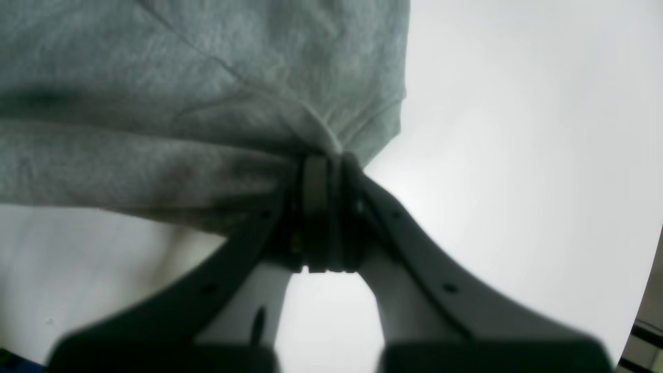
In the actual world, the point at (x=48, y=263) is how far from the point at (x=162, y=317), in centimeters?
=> 19.8 cm
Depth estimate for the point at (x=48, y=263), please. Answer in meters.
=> 0.177 m
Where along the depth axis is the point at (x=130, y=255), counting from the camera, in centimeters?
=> 18.6 cm
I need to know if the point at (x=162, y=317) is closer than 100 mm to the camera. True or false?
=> True
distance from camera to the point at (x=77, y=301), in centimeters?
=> 18.4 cm
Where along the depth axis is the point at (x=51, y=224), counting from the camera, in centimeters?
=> 17.4 cm
